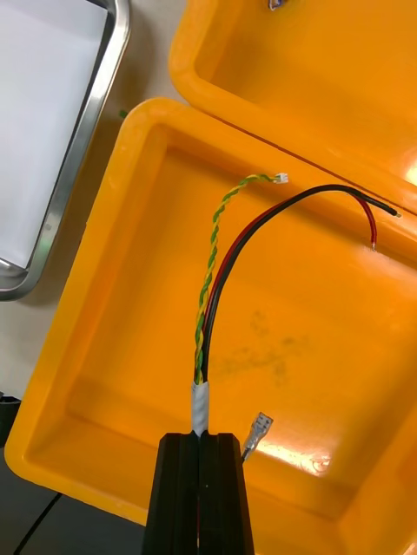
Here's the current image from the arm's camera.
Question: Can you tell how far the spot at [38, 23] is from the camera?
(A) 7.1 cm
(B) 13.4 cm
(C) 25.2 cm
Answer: (C)

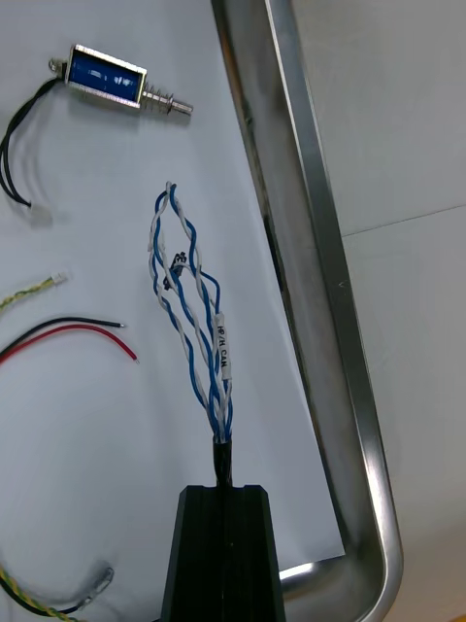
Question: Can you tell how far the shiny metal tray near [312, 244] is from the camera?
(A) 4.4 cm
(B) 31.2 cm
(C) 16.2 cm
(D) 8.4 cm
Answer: (C)

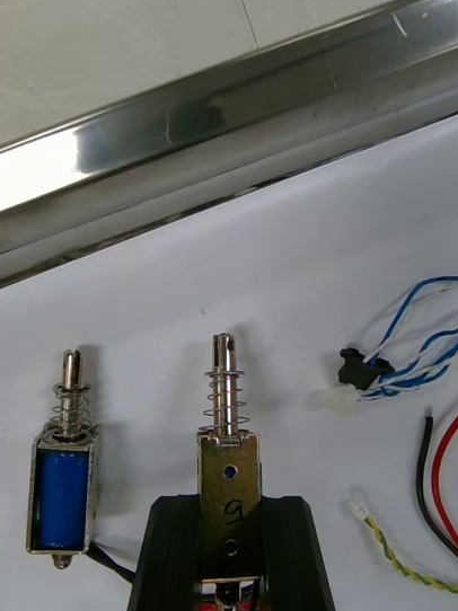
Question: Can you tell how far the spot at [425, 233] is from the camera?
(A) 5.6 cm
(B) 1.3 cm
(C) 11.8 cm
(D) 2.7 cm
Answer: (C)

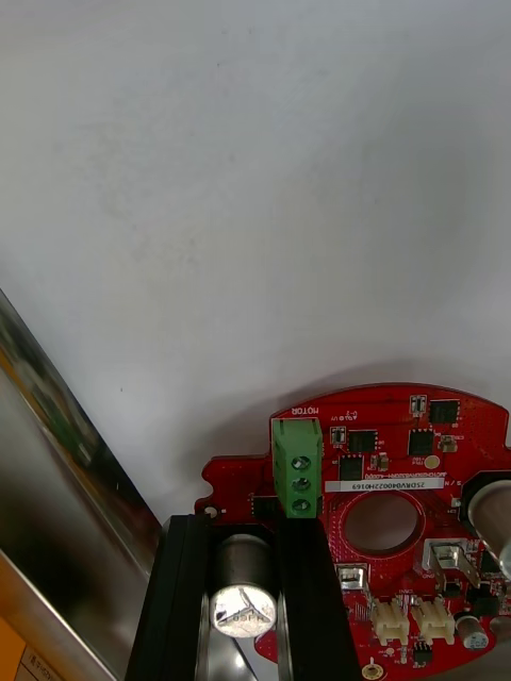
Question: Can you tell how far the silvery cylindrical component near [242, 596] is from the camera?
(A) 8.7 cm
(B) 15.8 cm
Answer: (A)

